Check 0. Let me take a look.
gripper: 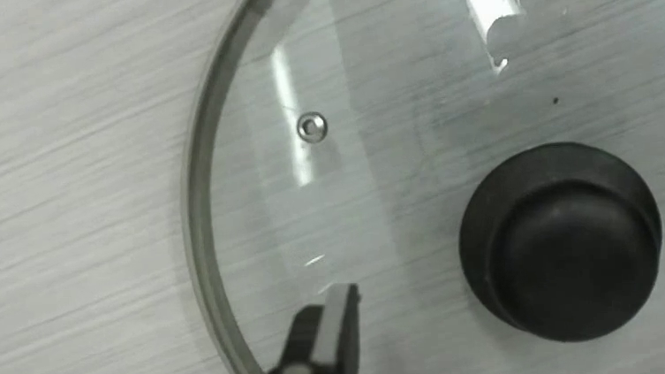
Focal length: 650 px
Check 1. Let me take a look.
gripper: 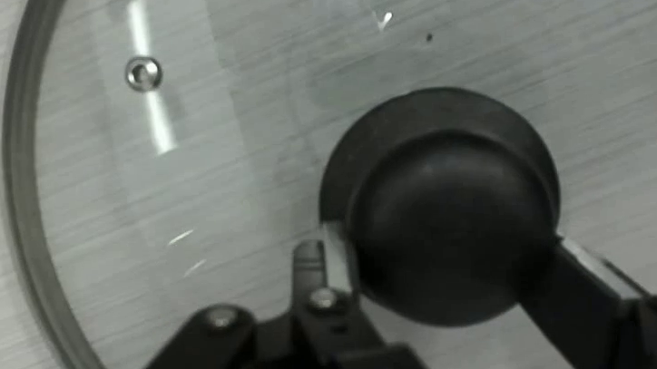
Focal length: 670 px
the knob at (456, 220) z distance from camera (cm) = 15
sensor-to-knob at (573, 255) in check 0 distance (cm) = 18
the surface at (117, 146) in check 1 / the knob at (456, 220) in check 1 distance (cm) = 12
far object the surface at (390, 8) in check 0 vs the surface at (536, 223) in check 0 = surface at (390, 8) in check 0
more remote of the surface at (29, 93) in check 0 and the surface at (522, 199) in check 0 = surface at (29, 93) in check 0
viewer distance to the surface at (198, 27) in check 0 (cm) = 24
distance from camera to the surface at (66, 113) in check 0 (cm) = 26
